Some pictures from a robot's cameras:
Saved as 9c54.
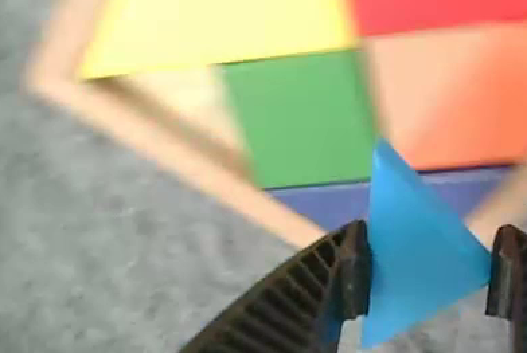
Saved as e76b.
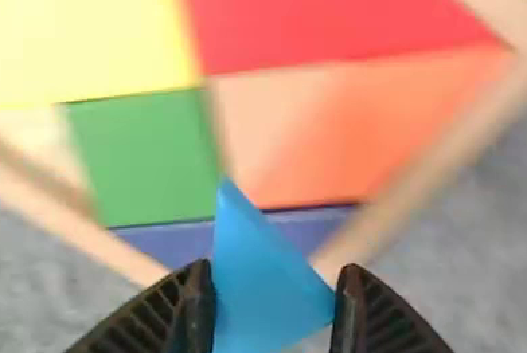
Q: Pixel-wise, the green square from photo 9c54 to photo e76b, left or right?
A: Left
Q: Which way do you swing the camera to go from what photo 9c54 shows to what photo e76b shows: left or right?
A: Right
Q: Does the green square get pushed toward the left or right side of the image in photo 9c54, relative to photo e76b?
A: Right
